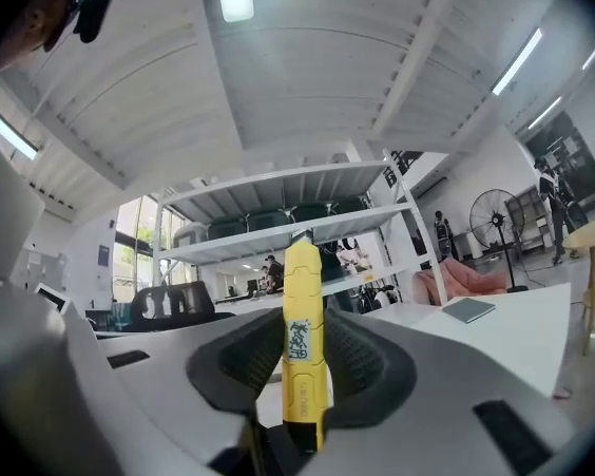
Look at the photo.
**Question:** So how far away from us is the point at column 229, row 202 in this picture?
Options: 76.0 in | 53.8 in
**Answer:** 53.8 in

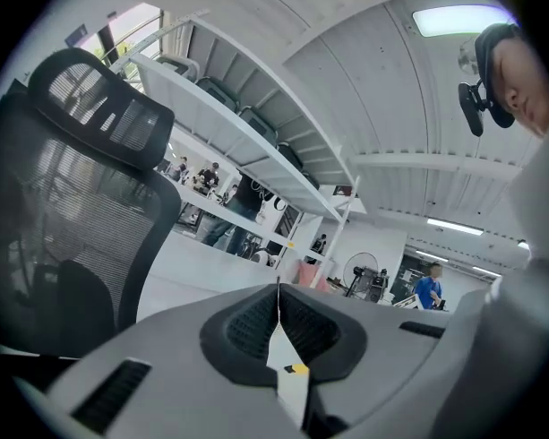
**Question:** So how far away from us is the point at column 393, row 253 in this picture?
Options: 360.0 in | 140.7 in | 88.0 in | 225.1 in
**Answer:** 140.7 in

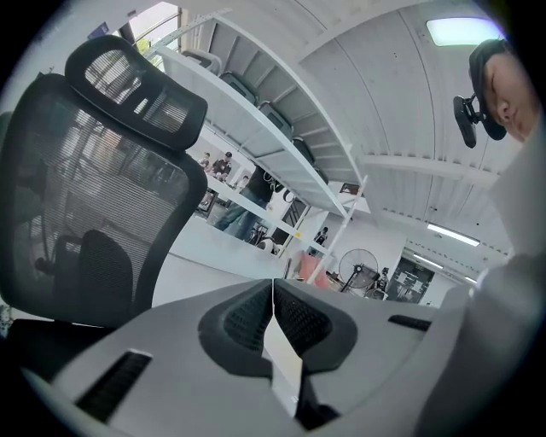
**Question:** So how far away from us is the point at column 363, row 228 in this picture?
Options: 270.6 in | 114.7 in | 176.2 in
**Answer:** 176.2 in

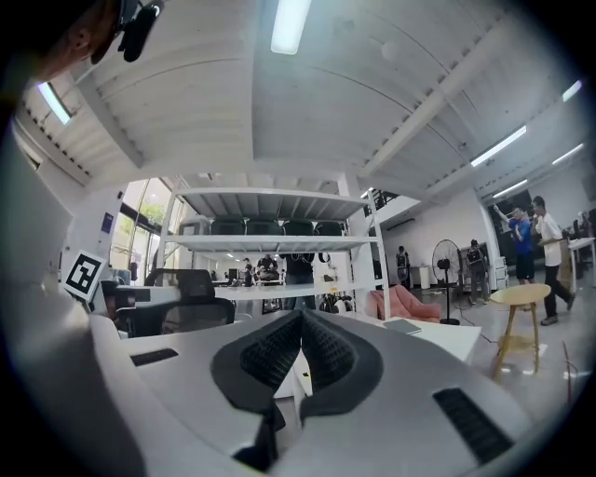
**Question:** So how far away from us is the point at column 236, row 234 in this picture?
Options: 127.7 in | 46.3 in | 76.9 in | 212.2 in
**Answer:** 46.3 in

